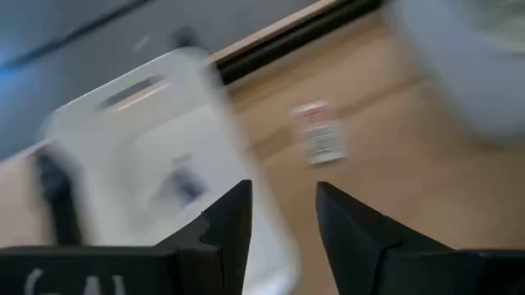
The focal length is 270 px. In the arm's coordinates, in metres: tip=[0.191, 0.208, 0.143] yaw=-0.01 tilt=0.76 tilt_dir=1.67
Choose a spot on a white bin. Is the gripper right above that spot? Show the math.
White bin: pixel (157, 165)
Going straight down, the gripper lands at: (293, 234)
Error right in the image ~ -0.139 m
Error up in the image ~ 0.071 m
Image right, in the arm's axes = (cos(yaw), sin(yaw)) = (cos(-0.01), sin(-0.01)) = (1.000, -0.010)
Image up, in the arm's axes = (-sin(yaw), cos(yaw)) = (0.010, 1.000)
Move = error right * image right + error up * image up = -0.139 * (1.000, -0.010) + 0.071 * (0.010, 1.000) = (-0.138, 0.072) m
Goal = tip + move = (0.191, 0.208) + (-0.138, 0.072) = (0.053, 0.280) m
Distance to move = sqrt((-0.138)**2 + 0.072**2) = 0.156 m
Lined up (within 0.02 m)? 0.156 >= 0.02, so no
